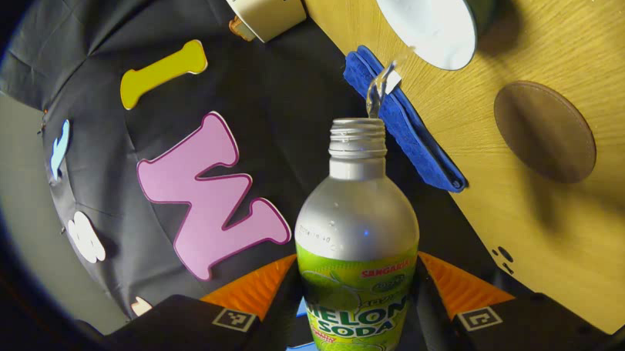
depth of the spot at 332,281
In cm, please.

Roughly 10.2 centimetres from the viewpoint.

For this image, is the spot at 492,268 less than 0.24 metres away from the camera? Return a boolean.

False

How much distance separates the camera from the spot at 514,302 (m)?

Looks like 0.061 metres.

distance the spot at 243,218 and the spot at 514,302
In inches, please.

That's roughly 20.3 inches.

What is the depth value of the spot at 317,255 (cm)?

Around 10.4 centimetres.

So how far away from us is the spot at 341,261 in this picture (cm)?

9.7 centimetres or so.

